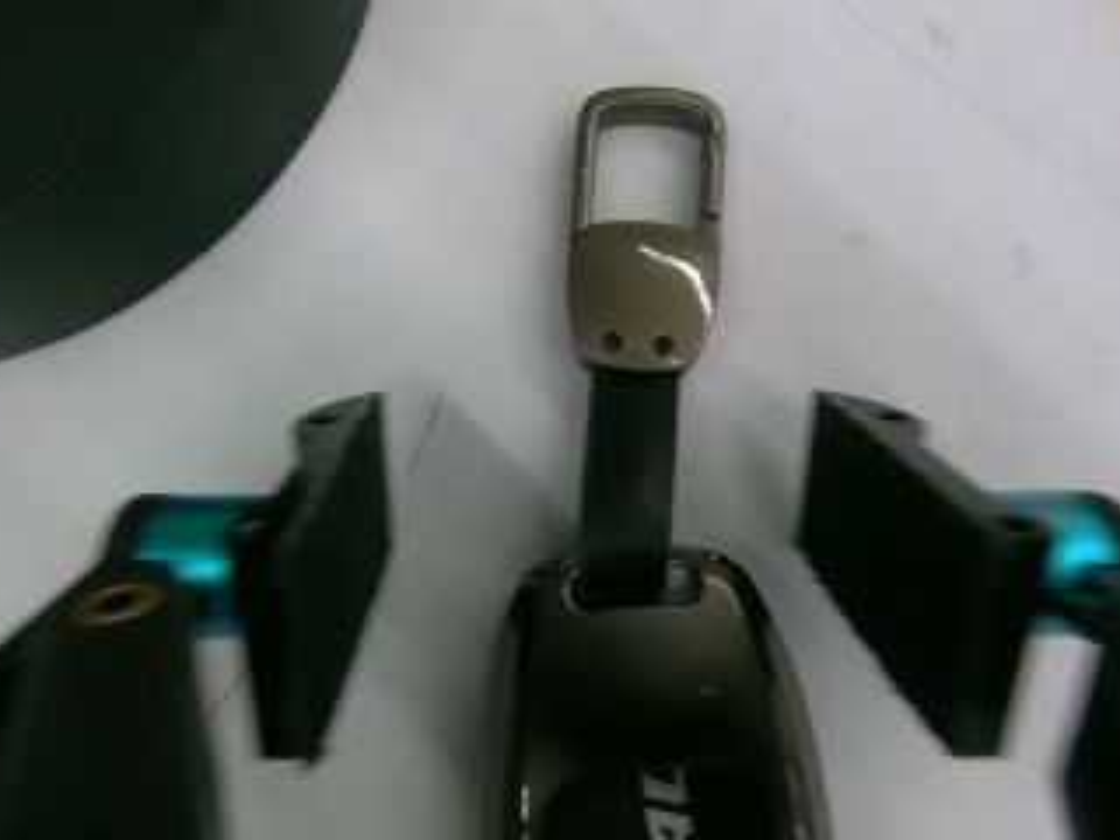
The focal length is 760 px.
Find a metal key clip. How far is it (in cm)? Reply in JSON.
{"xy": [645, 264], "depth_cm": 10.2}
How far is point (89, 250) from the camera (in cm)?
9.7
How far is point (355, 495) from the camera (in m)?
0.081
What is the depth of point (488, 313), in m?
0.112
